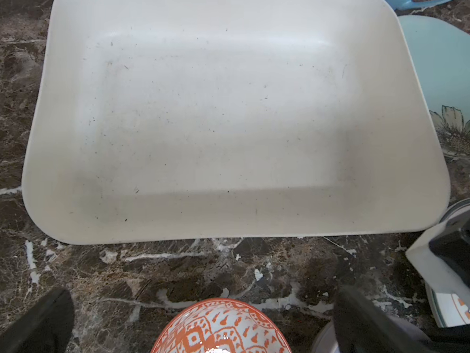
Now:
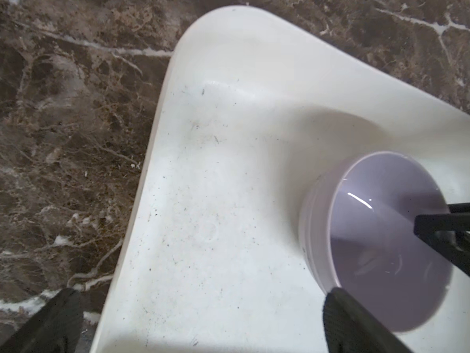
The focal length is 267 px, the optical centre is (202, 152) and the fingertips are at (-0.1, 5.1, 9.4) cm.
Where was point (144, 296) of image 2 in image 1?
[95, 169]
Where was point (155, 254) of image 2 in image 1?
[97, 143]
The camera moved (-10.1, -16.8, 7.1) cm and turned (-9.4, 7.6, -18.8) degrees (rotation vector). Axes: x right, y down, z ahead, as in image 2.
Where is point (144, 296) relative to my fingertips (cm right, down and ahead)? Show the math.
Match in image 1: (95, 169)
Lens distortion: small
With the camera's turn undone = (95, 169) rotated by (9.4, -7.6, 18.8) degrees = (58, 81)
Parallax in y = 81 - 296 = -215 px
Pixels from centre = 81 - 152 = -71 px
Depth = (focal length * move down - pixels from centre * move ahead) / parallax = (267 * (-16.8) - (-71) * 7.1) / (-215) = (-4485.6 - (-504.1)) / (-215) = -3981.5 / (-215) = 18.5 cm
Right of the camera: about -4.0 cm
Down from the camera: about 9.3 cm
Offset = (right, down, depth) - fingertips = (-4.0, 9.3, 18.5) - (-0.1, 5.1, 9.4) = (-3.9, 4.2, 9.1) cm
Between the fingers? no
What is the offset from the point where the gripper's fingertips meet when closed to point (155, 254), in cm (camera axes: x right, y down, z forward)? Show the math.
Match in image 1: (97, 143)
Lens distortion: small
With the camera's turn undone = (97, 143) rotated by (9.4, -7.6, 18.8) degrees = (67, 54)
Parallax in y = 54 - 254 = -200 px
Pixels from centre = 54 - 152 = -98 px
Depth = (focal length * move down - pixels from centre * move ahead) / parallax = (267 * (-16.8) - (-98) * 7.1) / (-200) = (-4485.6 - (-695.8)) / (-200) = -3789.8 / (-200) = 18.9 cm
Right of the camera: about -3.3 cm
Down from the camera: about 6.7 cm
Offset = (right, down, depth) - fingertips = (-3.3, 6.7, 18.9) - (-0.1, 5.1, 9.4) = (-3.2, 1.6, 9.5) cm
Between the fingers? no
